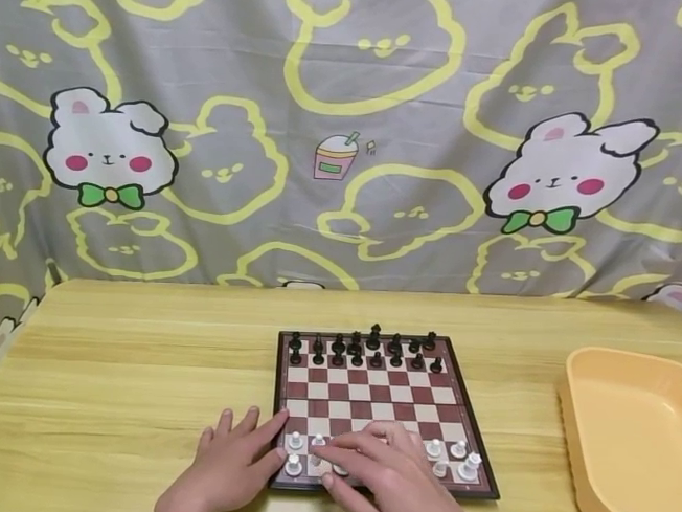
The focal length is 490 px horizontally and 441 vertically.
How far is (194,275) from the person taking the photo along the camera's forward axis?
77.5 centimetres

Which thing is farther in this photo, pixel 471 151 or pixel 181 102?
pixel 471 151

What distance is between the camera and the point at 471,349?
27.79 inches

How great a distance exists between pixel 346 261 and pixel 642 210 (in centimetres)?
40.9

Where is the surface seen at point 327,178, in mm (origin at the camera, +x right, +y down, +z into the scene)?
(-21, -117, 676)

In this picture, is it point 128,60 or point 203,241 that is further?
point 203,241

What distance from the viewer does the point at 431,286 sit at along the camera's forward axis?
0.81 metres

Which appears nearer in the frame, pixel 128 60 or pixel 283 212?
pixel 128 60

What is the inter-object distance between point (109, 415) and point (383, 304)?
42.8cm

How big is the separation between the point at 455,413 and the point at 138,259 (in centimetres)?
51.7

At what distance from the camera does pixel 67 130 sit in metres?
0.59

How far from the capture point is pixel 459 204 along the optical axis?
0.71m

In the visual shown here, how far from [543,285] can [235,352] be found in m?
0.49

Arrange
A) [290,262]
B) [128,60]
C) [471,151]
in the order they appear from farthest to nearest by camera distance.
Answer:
[290,262]
[471,151]
[128,60]

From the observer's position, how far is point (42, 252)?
2.318 feet

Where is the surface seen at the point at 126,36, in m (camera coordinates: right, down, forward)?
(-0.237, -0.269, 0.515)

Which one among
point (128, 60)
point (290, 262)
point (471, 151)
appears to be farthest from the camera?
point (290, 262)

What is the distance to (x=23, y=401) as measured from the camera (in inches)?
22.28

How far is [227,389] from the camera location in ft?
2.00

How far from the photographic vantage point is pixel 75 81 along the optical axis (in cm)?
55.4

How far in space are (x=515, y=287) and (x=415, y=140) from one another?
13.22 inches

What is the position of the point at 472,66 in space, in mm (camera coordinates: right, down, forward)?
(148, -241, 589)

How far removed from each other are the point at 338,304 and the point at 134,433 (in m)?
0.35
